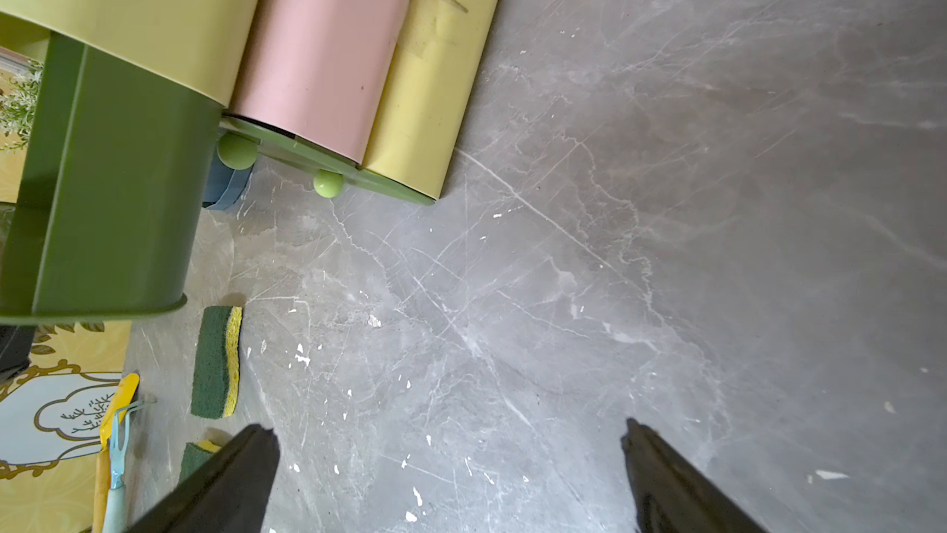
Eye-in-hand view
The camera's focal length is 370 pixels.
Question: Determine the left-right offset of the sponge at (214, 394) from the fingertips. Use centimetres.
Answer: Left: 24.7 cm

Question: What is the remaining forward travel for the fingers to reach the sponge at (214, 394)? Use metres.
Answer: 0.221 m

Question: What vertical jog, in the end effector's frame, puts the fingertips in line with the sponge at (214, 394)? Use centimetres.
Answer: Down: 23.6 cm

